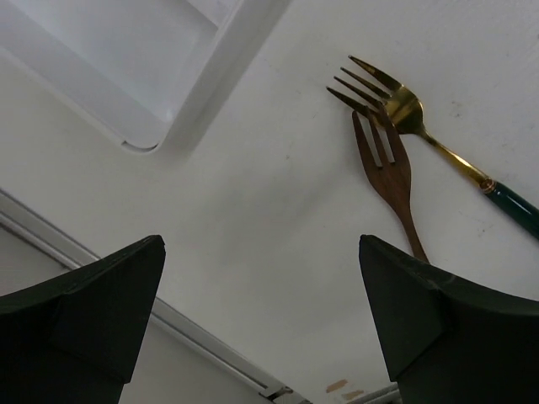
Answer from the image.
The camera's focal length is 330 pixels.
Operator: Measured only along the gripper's pointing direction, how far away from the fingertips is the tray at (202, 93)?
[1] 19.7 centimeters [2] 9.2 centimeters [3] 4.3 centimeters [4] 2.0 centimeters
Robot: [2]
Operator: Measured only along the gripper's pointing direction, how far away from the fingertips is the copper fork at (389, 172)?
[1] 2.0 centimeters [2] 9.0 centimeters [3] 3.3 centimeters [4] 5.4 centimeters
Robot: [4]
Operator: Measured only along the gripper's pointing direction, how far away from the fingertips is the gold fork at (402, 105)?
[1] 7.0 centimeters [2] 4.3 centimeters
Robot: [1]
Operator: Must the jaws be moved left so they line up with the tray at (202, 93)?
[1] No [2] Yes
Robot: [2]
Operator: Which way is the copper fork at (389, 172) from the fingertips, left or right, and how far?
[1] 7.5 centimeters left [2] 7.5 centimeters right
Robot: [2]
Operator: How far to the side of the end effector does the gold fork at (402, 105) lie?
[1] 7.6 centimeters right [2] 7.6 centimeters left
Robot: [1]
